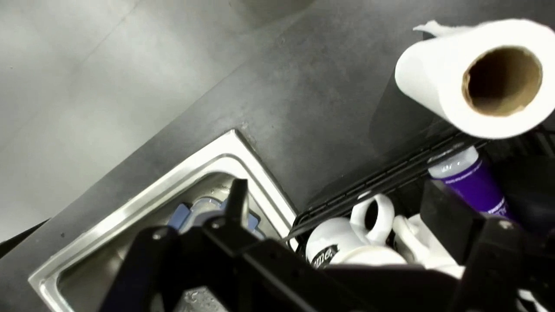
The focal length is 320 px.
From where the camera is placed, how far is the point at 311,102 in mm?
420

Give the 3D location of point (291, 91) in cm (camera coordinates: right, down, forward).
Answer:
(1.7, -8.6, 42.2)

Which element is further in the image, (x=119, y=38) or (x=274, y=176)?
(x=119, y=38)

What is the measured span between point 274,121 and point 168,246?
0.35 metres

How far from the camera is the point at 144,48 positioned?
139.0cm

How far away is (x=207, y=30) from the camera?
131.8cm

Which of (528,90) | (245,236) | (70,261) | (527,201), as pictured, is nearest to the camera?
(245,236)

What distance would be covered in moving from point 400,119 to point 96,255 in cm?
61.8

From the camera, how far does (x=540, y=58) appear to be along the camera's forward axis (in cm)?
15.7

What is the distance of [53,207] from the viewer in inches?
68.20

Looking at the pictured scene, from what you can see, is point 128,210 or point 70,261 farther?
point 70,261

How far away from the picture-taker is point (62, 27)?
4.708 ft

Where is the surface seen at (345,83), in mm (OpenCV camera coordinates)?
(86, -93, 406)

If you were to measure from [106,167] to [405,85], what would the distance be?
1599 millimetres

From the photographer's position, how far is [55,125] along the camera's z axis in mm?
1586

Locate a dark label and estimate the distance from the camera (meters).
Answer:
(324, 256), 0.361 meters

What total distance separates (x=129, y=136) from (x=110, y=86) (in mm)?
246

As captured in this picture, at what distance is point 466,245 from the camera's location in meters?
0.13

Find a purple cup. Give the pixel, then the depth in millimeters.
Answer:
(477, 186), 315 millimeters
